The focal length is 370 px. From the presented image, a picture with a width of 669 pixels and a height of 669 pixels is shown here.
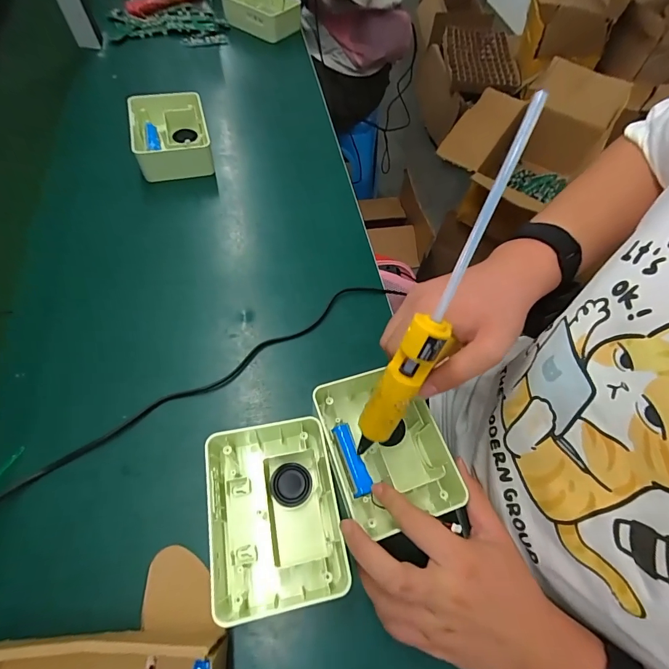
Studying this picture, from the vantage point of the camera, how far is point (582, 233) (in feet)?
1.164

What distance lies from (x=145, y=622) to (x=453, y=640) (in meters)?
0.238

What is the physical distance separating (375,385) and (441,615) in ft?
0.679

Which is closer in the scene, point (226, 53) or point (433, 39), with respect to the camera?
point (226, 53)

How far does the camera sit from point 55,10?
0.662 m

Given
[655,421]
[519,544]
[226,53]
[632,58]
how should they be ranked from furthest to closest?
[632,58], [226,53], [519,544], [655,421]

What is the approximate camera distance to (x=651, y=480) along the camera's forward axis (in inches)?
9.19

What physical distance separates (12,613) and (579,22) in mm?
1963

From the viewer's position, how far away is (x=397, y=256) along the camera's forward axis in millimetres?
1143

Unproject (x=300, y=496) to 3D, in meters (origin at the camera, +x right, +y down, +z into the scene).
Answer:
(-0.031, 0.151, 0.346)

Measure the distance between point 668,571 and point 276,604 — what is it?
0.276 metres

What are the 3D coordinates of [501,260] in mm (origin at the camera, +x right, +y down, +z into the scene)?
(145, -64, 323)

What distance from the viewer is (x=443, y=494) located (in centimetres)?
33.6

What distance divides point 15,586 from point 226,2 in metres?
1.013

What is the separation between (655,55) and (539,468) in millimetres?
1713

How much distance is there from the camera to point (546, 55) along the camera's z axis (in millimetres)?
1350

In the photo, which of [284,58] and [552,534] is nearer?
[552,534]

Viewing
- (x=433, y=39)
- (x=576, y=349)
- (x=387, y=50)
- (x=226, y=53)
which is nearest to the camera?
(x=576, y=349)

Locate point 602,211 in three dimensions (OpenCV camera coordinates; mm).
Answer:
(250, -115, 347)

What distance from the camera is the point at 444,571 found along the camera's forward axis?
279 mm

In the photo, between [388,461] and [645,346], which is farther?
[388,461]

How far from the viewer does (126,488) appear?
0.349 metres

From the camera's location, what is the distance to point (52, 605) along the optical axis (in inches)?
11.77
